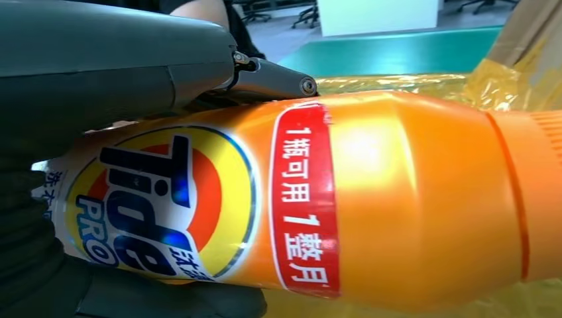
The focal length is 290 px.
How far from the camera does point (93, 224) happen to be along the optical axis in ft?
0.242

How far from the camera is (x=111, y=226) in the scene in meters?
0.074

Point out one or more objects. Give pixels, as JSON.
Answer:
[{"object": "bottle", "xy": [318, 199]}]
